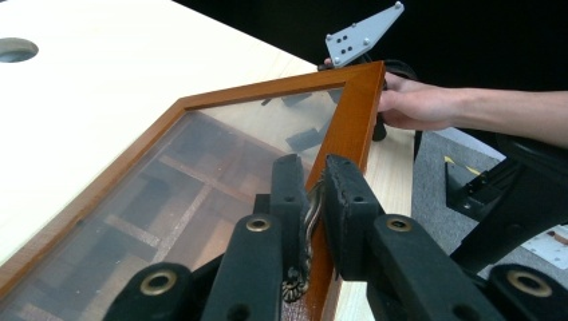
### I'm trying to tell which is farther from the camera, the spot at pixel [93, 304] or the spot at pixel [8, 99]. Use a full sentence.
Comparing the spot at pixel [8, 99] and the spot at pixel [93, 304], the more distant object is the spot at pixel [8, 99].

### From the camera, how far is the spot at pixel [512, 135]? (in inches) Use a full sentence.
The spot at pixel [512, 135] is at a depth of 14.2 inches.

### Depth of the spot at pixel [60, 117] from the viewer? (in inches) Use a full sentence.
The z-distance from the camera to the spot at pixel [60, 117] is 12.1 inches.

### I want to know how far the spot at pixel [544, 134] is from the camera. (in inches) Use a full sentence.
The spot at pixel [544, 134] has a depth from the camera of 13.4 inches.

